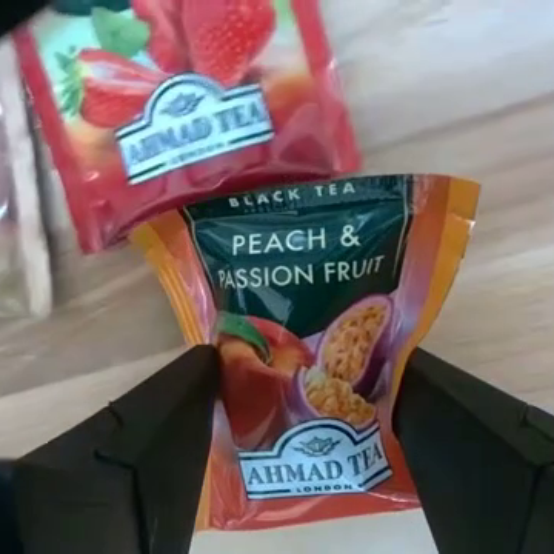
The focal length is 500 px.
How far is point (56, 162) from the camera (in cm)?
11.2
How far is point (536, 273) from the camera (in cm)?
11.8
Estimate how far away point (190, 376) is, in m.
0.09
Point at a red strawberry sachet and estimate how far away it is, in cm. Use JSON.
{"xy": [186, 97], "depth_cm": 10.8}
